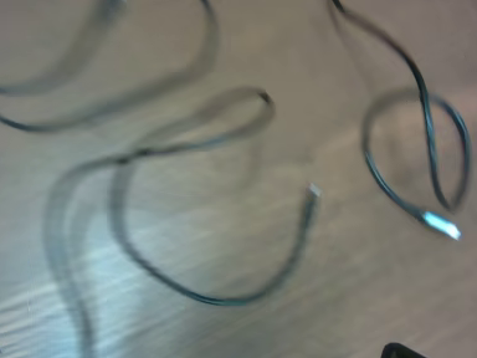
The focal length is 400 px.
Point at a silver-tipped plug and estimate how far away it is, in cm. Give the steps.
Location: (432, 220)
Edges: (421, 215), (460, 234)
Size in the image = √((460 - 421)² + (234 - 215)²) = 43 px
True size ≈ 3.8 cm
Distance = focal length × true size / size in the image = 400 × 3.8 / 43 = 35.3 cm
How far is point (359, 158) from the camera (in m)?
0.356
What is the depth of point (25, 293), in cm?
31.7
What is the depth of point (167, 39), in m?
0.367
